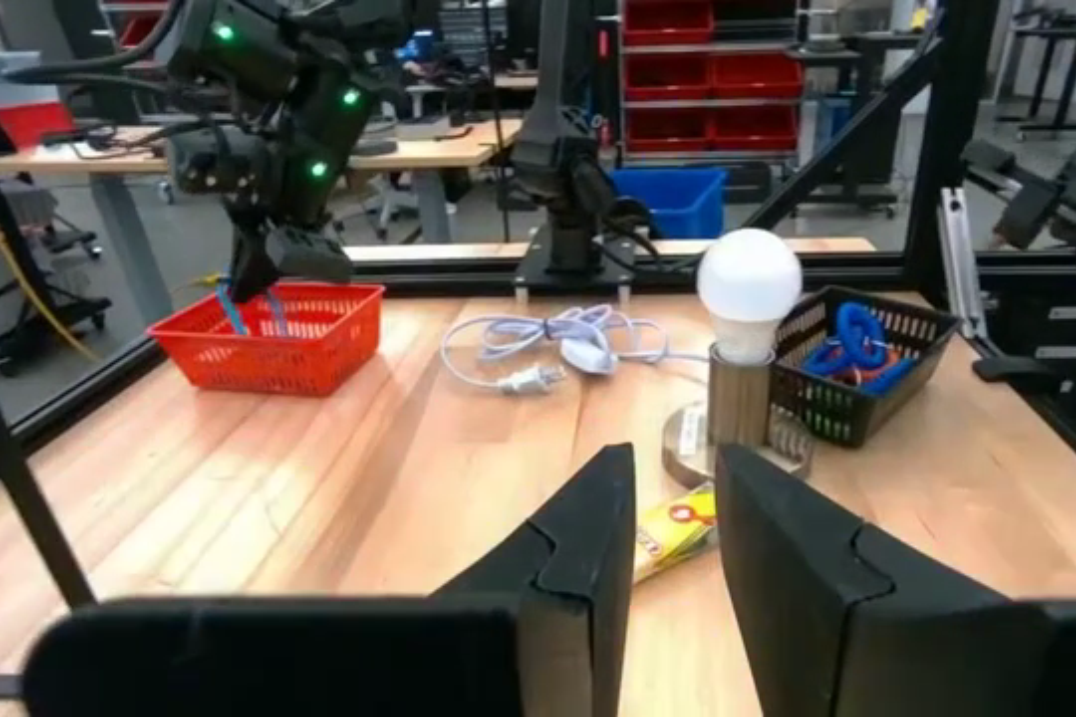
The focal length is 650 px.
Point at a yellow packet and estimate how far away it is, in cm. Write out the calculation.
Position in the image: (678, 524)
Endpoints: (660, 504), (685, 558)
Span in the image = √((685 - 660)² + (558 - 504)²) = 60 px
True span ≈ 3.3 cm
Distance from the camera = focal length × true span / span in the image = 650 × 3.3 / 60 = 35.8 cm
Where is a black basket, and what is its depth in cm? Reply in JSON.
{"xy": [841, 415], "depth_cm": 42.3}
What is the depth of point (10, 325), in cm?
237.5
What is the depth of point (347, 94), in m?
0.450
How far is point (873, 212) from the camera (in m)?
3.561
